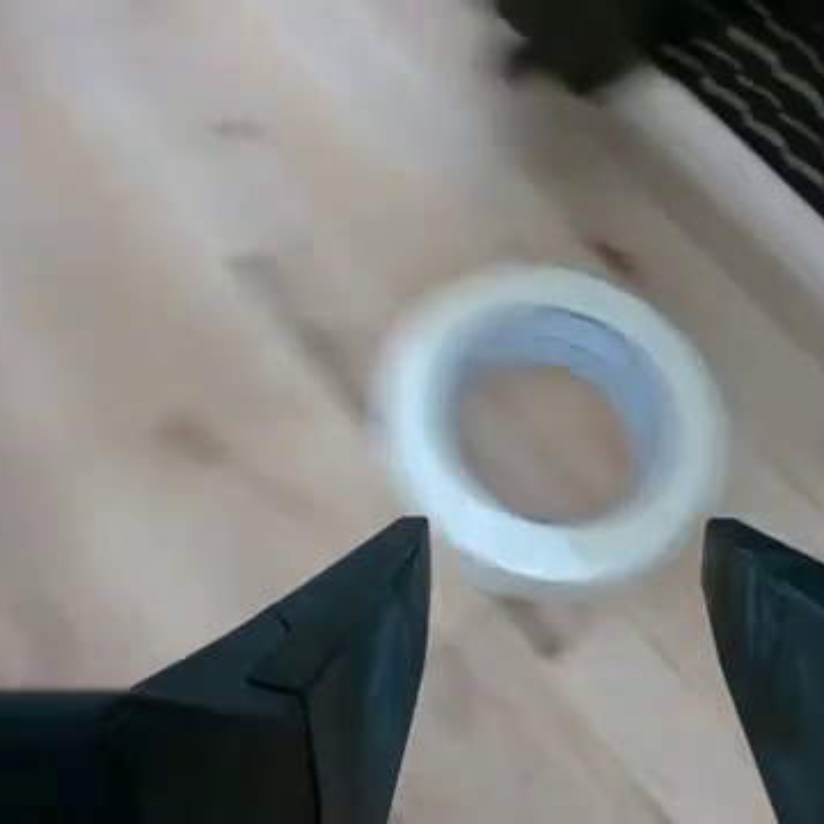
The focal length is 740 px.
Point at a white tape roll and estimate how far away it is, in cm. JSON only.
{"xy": [545, 317], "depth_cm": 26.9}
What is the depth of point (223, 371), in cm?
27.3
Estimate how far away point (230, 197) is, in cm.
30.5
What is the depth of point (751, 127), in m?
0.336
